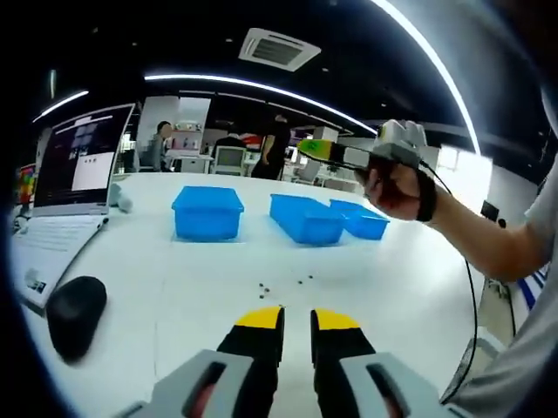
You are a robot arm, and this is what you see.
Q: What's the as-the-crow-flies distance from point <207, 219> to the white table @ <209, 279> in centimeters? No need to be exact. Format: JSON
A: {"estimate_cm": 11}
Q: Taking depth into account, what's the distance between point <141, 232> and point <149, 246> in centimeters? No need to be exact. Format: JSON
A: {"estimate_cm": 6}
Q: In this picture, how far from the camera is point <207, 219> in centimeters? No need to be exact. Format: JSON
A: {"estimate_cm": 27}
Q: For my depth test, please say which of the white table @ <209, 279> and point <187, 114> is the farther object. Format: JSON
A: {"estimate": "point <187, 114>"}
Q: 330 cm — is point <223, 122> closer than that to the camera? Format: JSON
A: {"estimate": false}
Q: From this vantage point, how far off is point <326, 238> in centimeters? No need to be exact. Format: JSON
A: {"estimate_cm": 36}
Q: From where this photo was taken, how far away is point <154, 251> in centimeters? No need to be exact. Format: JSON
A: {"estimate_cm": 21}
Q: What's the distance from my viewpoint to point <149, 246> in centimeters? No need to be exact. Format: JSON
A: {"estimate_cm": 21}
